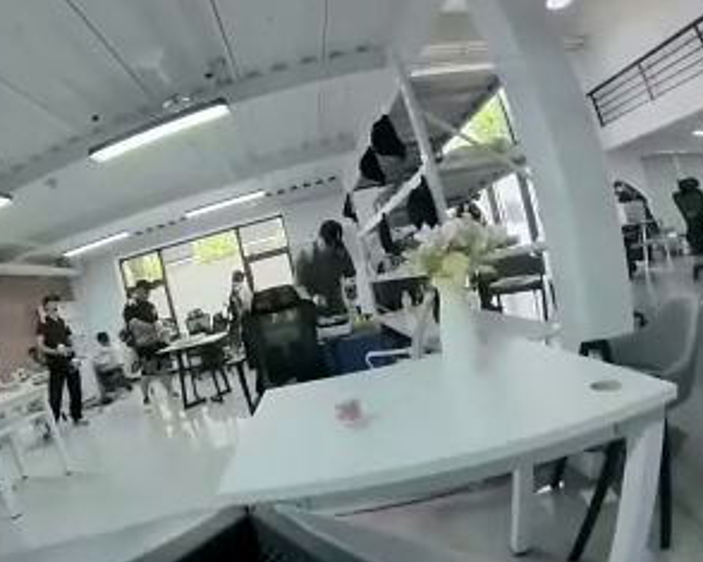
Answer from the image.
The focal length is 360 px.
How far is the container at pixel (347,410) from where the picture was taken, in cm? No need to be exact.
63cm
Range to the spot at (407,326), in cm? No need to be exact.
261cm
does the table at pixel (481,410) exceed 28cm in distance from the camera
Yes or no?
yes
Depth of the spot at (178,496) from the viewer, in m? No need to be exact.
1.75m
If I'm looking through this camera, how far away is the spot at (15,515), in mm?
1366mm
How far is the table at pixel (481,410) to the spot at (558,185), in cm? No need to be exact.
114cm
